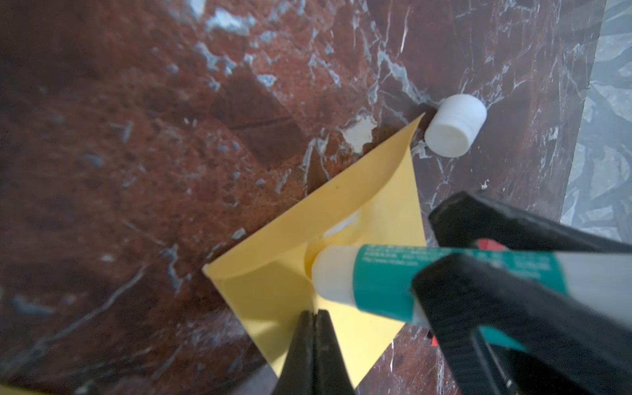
Coming at the white cap near (455, 129) from the side nearest the gripper: is that from the right or left in the image?
Options: left | right
left

If you ran a tape measure from the lens to each object, which of the glue stick near (385, 274) or the white cap near (455, 129) would give the smaller reading?
Options: the glue stick | the white cap
the glue stick

If you stood in front of the camera looking at it, would the white cap near (455, 129) be on your right?
Options: yes | no
no

